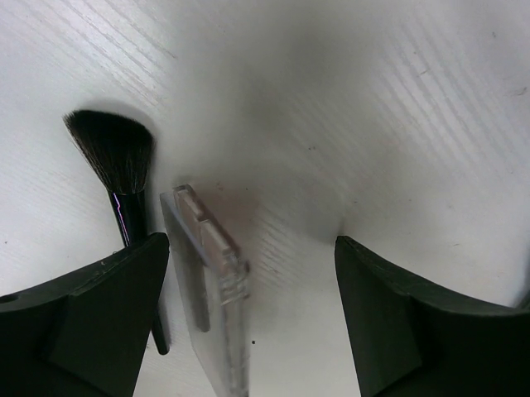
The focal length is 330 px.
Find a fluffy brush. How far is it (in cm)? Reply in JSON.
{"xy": [112, 153], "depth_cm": 11.5}
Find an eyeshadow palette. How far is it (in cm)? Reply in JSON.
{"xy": [211, 280], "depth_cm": 15.1}
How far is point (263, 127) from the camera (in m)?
0.116
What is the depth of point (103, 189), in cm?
13.9
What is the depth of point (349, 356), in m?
0.216
